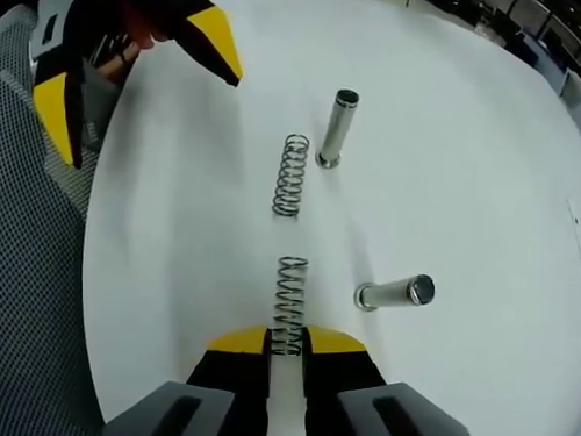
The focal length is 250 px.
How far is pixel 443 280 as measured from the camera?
14.1 cm

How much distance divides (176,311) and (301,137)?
142mm

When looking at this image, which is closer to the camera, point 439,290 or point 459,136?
point 439,290

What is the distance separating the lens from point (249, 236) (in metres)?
0.143

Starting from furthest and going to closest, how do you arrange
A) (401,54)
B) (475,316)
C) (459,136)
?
(401,54), (459,136), (475,316)

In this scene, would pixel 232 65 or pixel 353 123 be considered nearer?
pixel 232 65

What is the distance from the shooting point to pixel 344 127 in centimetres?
12.7

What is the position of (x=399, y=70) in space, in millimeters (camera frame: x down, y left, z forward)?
(-165, -123, 221)

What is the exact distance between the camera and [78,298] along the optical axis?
13.4 centimetres

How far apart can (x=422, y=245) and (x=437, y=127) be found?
12.3cm

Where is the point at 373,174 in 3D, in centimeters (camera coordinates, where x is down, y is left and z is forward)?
(-3.0, -5.8, 16.4)

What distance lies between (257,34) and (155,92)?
13.7 cm

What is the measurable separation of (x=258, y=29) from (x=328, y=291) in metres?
0.291

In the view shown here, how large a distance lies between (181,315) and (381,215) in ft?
0.452

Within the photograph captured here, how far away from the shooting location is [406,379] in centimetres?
11.6

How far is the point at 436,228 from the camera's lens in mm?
154

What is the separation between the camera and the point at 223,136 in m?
0.168

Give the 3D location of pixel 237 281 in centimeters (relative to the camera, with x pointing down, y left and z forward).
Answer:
(3.6, 2.9, 13.3)

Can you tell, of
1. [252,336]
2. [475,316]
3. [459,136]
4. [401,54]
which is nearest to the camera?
[252,336]

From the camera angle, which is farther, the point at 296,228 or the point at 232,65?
the point at 296,228

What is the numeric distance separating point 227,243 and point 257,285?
30 mm

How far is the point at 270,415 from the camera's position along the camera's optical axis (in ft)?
0.346

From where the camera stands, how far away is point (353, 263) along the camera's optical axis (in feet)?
0.463
